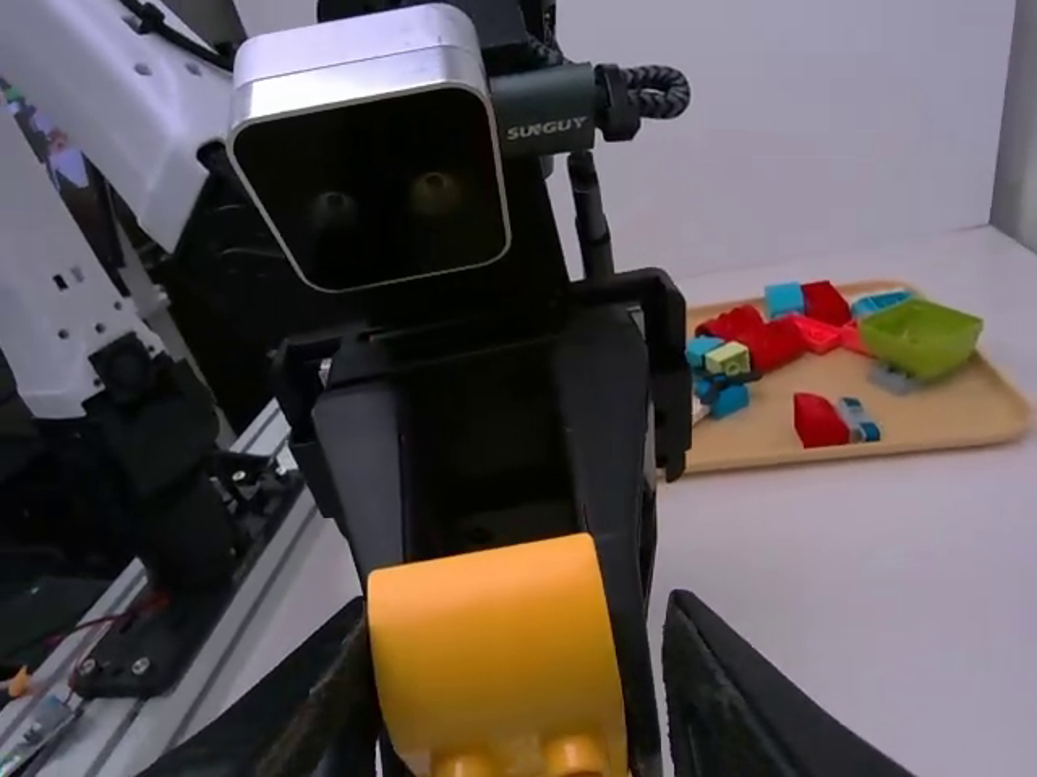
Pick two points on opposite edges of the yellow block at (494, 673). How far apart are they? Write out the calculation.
Actual span ≈ 3.1 cm
Edge pixels: (380, 694), (613, 653)
Span in pixels = sqrt((613 - 380)^2 + (694 - 653)^2) = 237 px
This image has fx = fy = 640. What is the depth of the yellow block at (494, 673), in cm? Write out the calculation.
Distance = focal length * actual span / span in pixels = 640 * 3.1 / 237 = 8.4 cm
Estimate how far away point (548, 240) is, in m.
0.145
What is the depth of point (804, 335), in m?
0.571
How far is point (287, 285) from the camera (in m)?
0.232
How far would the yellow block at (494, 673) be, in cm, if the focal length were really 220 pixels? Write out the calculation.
Distance = focal length * actual span / span in pixels = 220 * 3.1 / 237 = 2.9 cm
